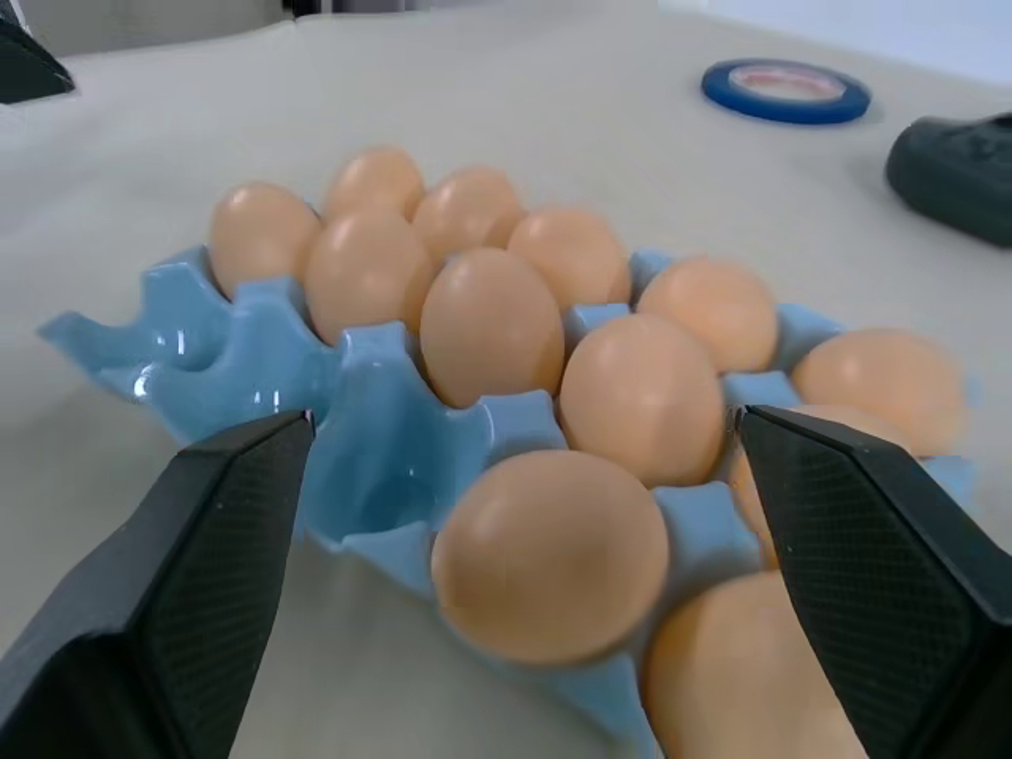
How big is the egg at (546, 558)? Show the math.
Actual size ≈ 4.2 cm
Endpoints: (432, 558), (668, 558)
Apparent size = 668 − 432 = 236 px
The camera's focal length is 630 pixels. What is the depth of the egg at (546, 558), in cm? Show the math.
Distance from the camera = focal length × actual size ÷ apparent size = 630 × 4.2 ÷ 236 = 11.2 cm
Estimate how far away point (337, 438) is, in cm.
15.3
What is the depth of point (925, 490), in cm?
6.8
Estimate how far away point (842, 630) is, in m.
0.073
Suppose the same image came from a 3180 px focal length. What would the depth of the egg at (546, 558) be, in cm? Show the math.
Distance from the camera = focal length × actual size ÷ apparent size = 3180 × 4.2 ÷ 236 = 56.6 cm
